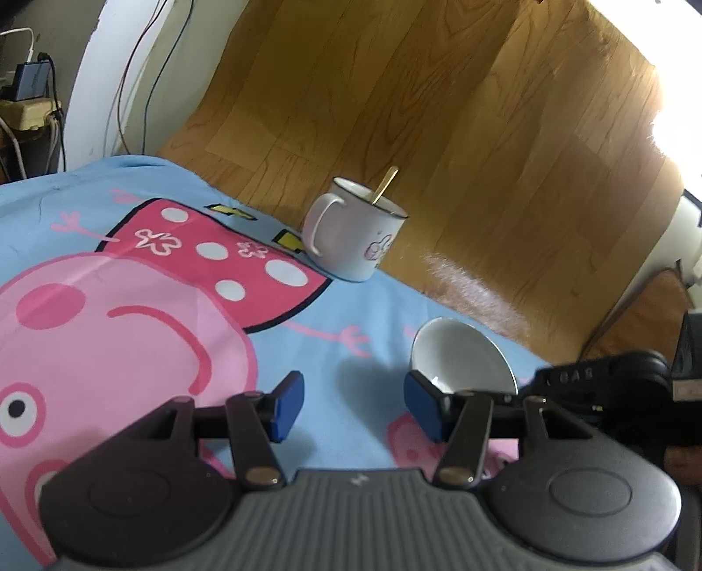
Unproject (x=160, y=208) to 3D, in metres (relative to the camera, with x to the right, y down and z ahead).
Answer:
(-0.193, -0.090, 0.267)

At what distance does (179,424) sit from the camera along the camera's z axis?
75 millimetres

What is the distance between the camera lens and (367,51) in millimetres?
334

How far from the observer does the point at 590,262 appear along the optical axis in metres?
0.43

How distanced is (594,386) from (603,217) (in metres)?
0.40

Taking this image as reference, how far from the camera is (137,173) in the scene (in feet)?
0.98

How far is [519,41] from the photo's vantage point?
0.30 metres

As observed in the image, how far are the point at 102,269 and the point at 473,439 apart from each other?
0.23 metres

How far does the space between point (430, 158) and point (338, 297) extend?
242 mm

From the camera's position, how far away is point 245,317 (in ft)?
0.69

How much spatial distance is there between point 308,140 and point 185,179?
0.558 feet

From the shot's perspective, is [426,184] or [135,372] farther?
[426,184]

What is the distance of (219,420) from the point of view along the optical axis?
8.7 centimetres

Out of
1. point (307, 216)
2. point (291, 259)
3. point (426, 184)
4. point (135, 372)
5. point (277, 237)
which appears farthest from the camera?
point (426, 184)

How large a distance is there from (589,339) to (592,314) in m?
0.05

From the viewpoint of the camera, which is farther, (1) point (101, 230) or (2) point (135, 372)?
(1) point (101, 230)

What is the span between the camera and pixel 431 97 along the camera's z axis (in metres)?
0.36

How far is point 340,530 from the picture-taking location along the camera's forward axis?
1.75 inches

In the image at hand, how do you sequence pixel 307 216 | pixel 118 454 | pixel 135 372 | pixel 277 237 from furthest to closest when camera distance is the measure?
pixel 277 237, pixel 307 216, pixel 135 372, pixel 118 454

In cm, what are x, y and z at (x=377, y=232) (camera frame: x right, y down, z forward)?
(1.8, -6.8, 31.5)

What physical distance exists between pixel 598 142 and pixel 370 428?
488 mm

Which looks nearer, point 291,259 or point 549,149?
point 291,259

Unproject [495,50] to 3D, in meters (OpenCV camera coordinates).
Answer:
(0.181, -0.333, 0.311)
